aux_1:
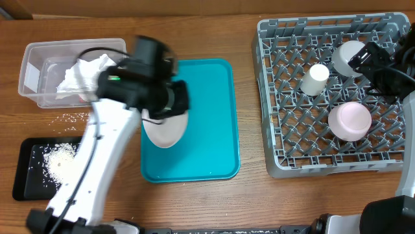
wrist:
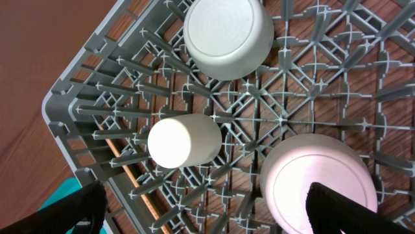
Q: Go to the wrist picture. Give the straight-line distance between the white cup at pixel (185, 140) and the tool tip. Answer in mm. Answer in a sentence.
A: The white cup at pixel (185, 140) is 138 millimeters away.
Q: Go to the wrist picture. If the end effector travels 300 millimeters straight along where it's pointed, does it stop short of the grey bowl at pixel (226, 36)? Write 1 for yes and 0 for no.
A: 0
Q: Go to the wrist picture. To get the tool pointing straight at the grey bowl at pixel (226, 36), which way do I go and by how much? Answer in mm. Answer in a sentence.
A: That's 23 millimeters right and 55 millimeters up.
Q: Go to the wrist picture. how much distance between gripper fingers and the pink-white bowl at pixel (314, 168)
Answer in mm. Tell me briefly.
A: About 151 millimeters.
